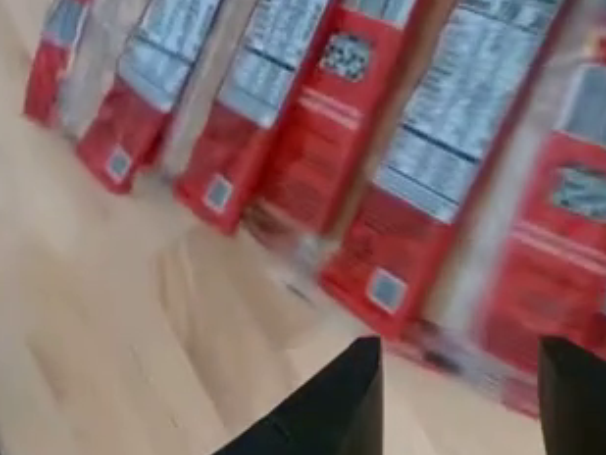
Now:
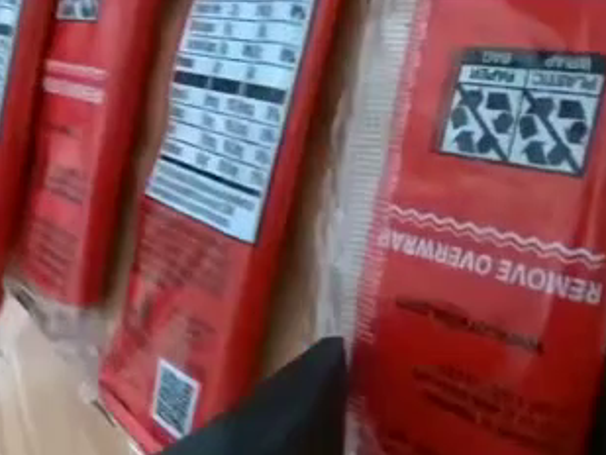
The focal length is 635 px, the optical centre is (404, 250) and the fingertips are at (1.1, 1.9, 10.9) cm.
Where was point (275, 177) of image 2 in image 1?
[466, 198]
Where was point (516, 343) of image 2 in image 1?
[571, 287]
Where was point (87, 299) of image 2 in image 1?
[324, 229]
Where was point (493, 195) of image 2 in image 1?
[570, 226]
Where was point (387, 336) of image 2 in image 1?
[508, 277]
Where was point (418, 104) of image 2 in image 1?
[550, 180]
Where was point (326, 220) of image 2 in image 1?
[482, 220]
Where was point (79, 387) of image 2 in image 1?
[267, 270]
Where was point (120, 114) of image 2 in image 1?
[361, 136]
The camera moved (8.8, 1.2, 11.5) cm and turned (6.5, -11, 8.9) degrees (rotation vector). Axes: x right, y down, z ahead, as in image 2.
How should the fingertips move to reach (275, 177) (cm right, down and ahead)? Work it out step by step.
In image 1: (466, 198)
Lens distortion: small
With the camera's turn undone = (466, 198) rotated by (-6.5, 11, -8.9) degrees = (589, 251)
Parallax in x = 589 - 275 = 314 px
Pixels from centre = 589 - 404 = 185 px
Depth = (focal length × move right - pixels from centre × move ahead) / parallax = (635 × 8.8 - 185 × 11.5) / 314 = (5588 - 2127.5) / 314 = 3460.5 / 314 = 11.0 cm
Right of the camera = (x - centre x) × depth / focal length = (275 - 404) × 11.0 / 635 = -2.2 cm
Down from the camera = (y - centre y) × depth / focal length = (177 - 250) × 11.0 / 635 = -1.3 cm
Offset = (right, down, depth) - fingertips = (-2.2, -1.3, 11.0) - (1.1, 1.9, 10.9) = (-3.3, -3.2, 0.1) cm
If I closed now, would that point be between the fingertips? no
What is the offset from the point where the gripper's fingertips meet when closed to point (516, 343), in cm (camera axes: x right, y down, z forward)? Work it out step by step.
In image 1: (571, 287)
Lens distortion: small
With the camera's turn undone = (571, 287) rotated by (-6.5, 11, -8.9) degrees = (723, 327)
Parallax in x = 723 - 516 = 207 px
Pixels from centre = 723 - 404 = 319 px
Depth = (focal length × move right - pixels from centre × move ahead) / parallax = (635 × 8.8 - 319 × 11.5) / 207 = (5588 - 3668.5) / 207 = 1919.5 / 207 = 9.3 cm
Right of the camera = (x - centre x) × depth / focal length = (516 - 404) × 9.3 / 635 = 1.6 cm
Down from the camera = (y - centre y) × depth / focal length = (343 - 250) × 9.3 / 635 = 1.4 cm
Offset = (right, down, depth) - fingertips = (1.6, 1.4, 9.3) - (1.1, 1.9, 10.9) = (0.5, -0.5, -1.6) cm
If I closed now, would that point be between the fingertips? maybe
